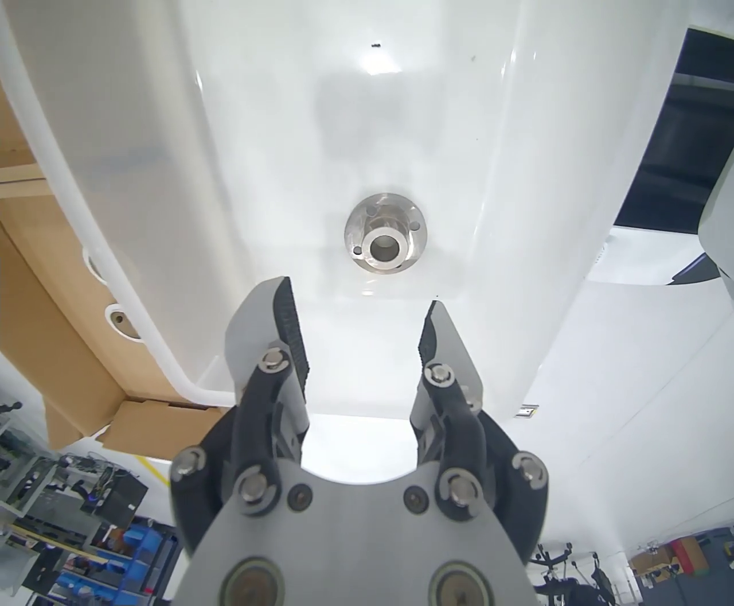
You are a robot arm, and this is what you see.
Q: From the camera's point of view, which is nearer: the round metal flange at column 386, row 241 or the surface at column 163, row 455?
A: round metal flange at column 386, row 241
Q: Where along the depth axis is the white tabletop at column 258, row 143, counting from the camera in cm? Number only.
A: 16.3
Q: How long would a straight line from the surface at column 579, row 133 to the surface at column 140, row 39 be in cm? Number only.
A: 23.5
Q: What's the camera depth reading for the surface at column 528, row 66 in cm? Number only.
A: 13.0
